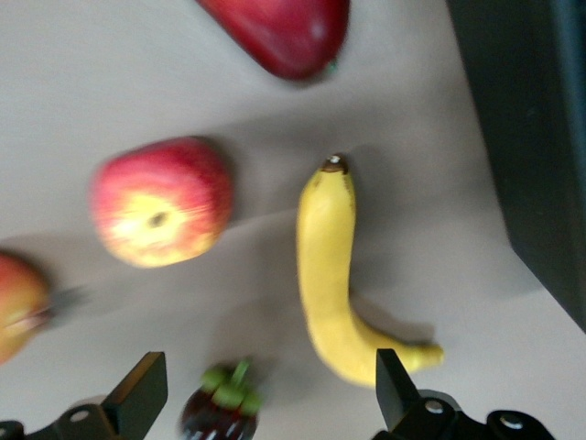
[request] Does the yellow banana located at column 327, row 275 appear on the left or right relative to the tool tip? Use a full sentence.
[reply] To bring the tool in line with the yellow banana located at column 327, row 275, nudge it right.
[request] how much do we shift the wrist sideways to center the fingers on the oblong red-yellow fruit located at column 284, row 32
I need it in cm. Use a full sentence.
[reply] To be in line with the oblong red-yellow fruit located at column 284, row 32, the fingertips should slide 0.5 cm right.
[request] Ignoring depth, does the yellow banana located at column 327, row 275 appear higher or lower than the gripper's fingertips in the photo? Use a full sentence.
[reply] The yellow banana located at column 327, row 275 is higher in the photo.
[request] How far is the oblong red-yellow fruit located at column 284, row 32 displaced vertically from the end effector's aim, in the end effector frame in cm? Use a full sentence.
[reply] In the gripper's frame, the oblong red-yellow fruit located at column 284, row 32's up/down displacement from the approach line is 14.6 cm up.
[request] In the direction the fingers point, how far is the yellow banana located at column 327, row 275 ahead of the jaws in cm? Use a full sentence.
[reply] The forward distance from the fingertips along the gripper's pointing direction to the yellow banana located at column 327, row 275 is 6.3 cm.
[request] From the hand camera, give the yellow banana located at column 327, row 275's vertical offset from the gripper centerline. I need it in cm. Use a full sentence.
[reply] The up/down offset of the yellow banana located at column 327, row 275 from the tool axis, in the tool frame, is 2.4 cm up.
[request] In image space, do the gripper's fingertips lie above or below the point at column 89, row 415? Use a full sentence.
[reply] The gripper's fingertips appear above the point at column 89, row 415 in the picture.
